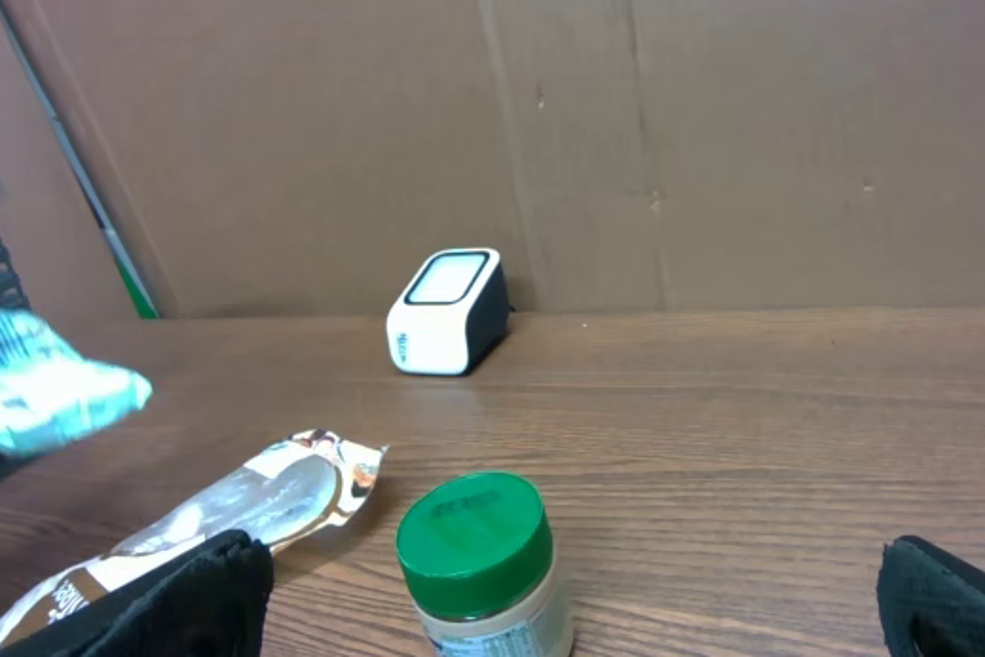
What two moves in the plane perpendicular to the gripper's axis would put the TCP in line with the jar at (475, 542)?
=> Left: 47 millimeters, then down: 111 millimeters
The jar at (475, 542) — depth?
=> About 255 millimeters
